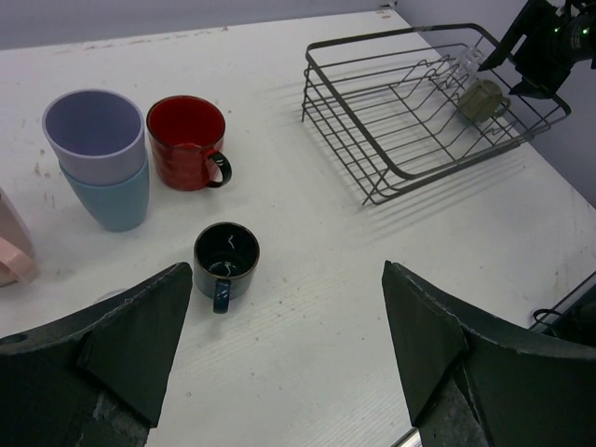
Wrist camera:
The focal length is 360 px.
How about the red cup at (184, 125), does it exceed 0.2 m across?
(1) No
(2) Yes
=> 1
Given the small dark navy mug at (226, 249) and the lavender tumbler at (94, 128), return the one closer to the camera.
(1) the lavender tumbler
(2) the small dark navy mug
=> 1
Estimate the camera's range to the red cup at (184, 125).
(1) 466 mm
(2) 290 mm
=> 1
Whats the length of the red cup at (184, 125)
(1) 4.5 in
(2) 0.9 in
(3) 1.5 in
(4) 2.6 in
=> 1
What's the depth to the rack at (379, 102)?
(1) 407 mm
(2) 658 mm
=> 2
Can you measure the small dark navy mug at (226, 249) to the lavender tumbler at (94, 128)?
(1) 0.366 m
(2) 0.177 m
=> 2
